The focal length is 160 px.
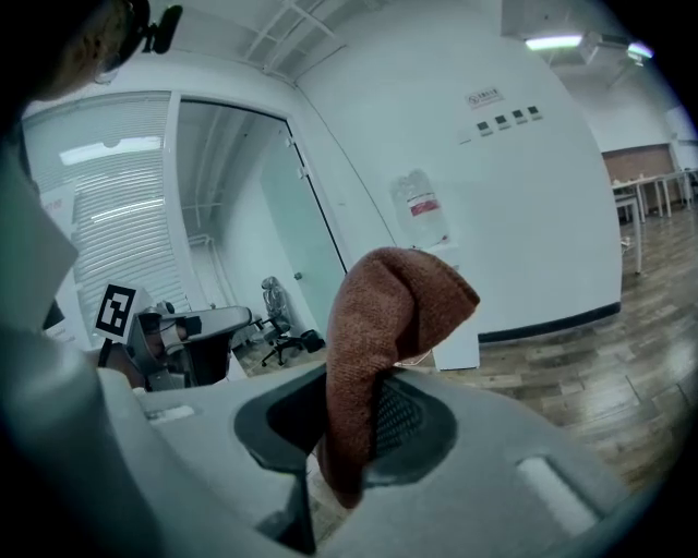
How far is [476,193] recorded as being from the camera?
30.15 inches

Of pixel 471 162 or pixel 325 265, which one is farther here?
pixel 325 265

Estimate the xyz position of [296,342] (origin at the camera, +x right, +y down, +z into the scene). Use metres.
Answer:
(-0.793, 0.915, 2.292)

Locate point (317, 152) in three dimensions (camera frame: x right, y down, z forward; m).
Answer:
(-0.268, -1.095, 1.171)

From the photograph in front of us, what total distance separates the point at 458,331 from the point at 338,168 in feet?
4.902

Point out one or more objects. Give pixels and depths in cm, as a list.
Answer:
- rust-brown terry cloth [385,327]: 8.6 cm

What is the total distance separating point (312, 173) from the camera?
43.04 inches

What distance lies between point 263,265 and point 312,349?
1.456 metres

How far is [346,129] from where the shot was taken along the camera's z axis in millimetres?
1042

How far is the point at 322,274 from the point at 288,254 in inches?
24.97

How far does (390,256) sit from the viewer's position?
9.5cm

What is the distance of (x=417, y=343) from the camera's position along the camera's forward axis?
96 mm

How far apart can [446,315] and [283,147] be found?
1.731 metres

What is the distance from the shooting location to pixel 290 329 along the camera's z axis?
252.5 cm

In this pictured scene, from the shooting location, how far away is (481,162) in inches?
26.68

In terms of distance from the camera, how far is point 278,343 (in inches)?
92.54

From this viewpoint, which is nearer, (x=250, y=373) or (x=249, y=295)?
(x=250, y=373)
